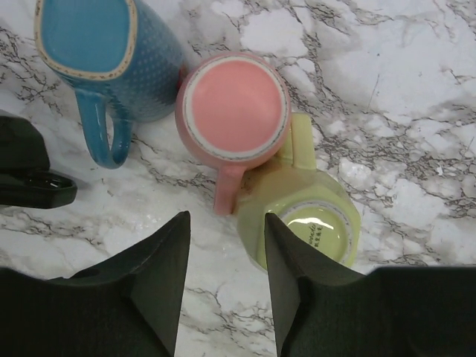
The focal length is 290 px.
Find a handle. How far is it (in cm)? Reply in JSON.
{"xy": [230, 175], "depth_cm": 17.3}
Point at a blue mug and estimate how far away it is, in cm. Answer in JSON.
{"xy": [111, 48], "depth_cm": 14.8}
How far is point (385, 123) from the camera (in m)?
0.269
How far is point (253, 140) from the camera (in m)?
0.160
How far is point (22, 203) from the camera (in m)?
0.197
